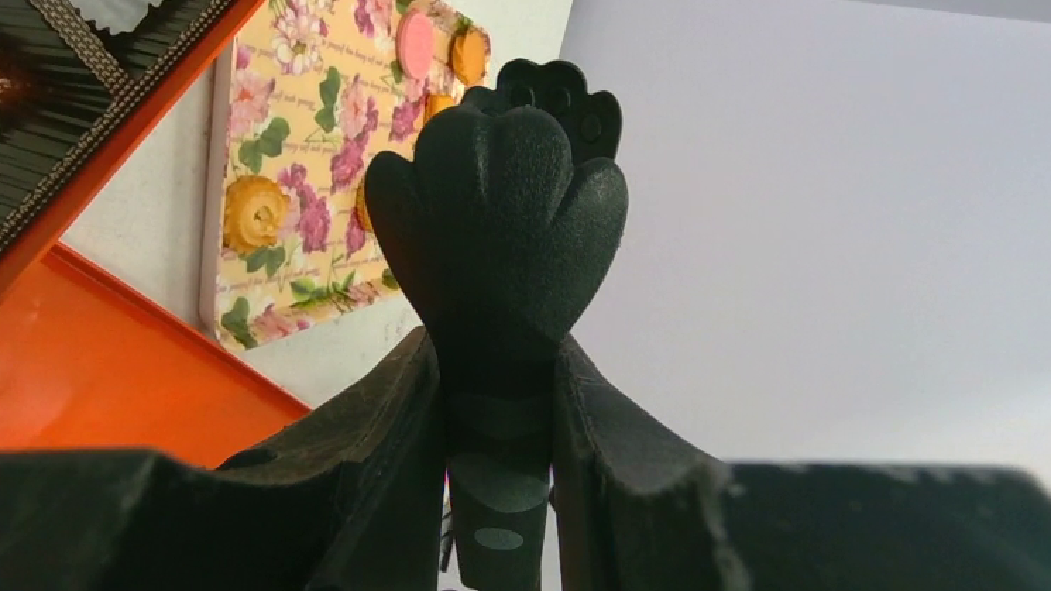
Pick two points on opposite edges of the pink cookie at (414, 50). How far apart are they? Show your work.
True size ≈ 4.5 cm
Edges: (412, 77), (418, 10)
Apparent size = √((418 - 412)² + (77 - 10)²) = 67 px
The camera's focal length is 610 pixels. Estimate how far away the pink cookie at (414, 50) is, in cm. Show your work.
Distance = focal length × true size / apparent size = 610 × 4.5 / 67 = 41.0 cm
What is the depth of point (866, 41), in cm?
73.6
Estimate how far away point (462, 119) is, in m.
0.101
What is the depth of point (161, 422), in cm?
29.0
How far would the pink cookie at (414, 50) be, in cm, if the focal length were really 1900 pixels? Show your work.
Distance = focal length × true size / apparent size = 1900 × 4.5 / 67 = 127.6 cm
